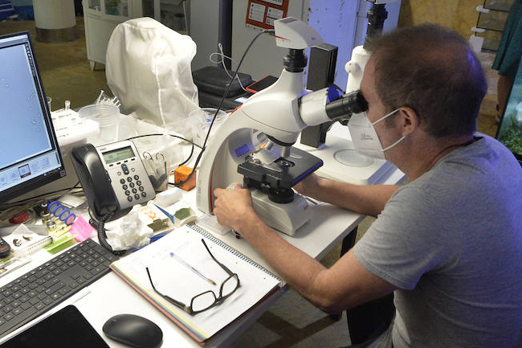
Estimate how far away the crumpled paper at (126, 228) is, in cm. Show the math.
Edge pixels: (107, 242), (148, 220)
Actual size parallel to the image plane ≈ 11.8 cm
Size in pixels = sqrt((148 - 107)^2 + (242 - 220)^2) = 47 px
Focal length ≈ 520 px
Depth = focal length * actual size / size in pixels = 520 * 11.8 / 47 = 130.6 cm
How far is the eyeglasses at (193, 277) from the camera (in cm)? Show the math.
Edge pixels: (145, 266), (240, 286)
Actual size parallel to the image plane ≈ 21.5 cm
Size in pixels = sqrt((240 - 145)^2 + (286 - 266)^2) = 97 px
Depth = focal length * actual size / size in pixels = 520 * 21.5 / 97 = 115.3 cm
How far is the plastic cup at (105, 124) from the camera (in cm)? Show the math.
Edge pixels: (79, 114), (120, 114)
Actual size parallel to the image plane ≈ 14.3 cm
Size in pixels = 120 - 79 = 41 px
Depth = focal length * actual size / size in pixels = 520 * 14.3 / 41 = 181.4 cm
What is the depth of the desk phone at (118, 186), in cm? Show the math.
Edge pixels: (89, 143), (115, 219)
Actual size parallel to the image plane ≈ 21.8 cm
Size in pixels = sqrt((115 - 89)^2 + (219 - 143)^2) = 80 px
Depth = focal length * actual size / size in pixels = 520 * 21.8 / 80 = 141.7 cm
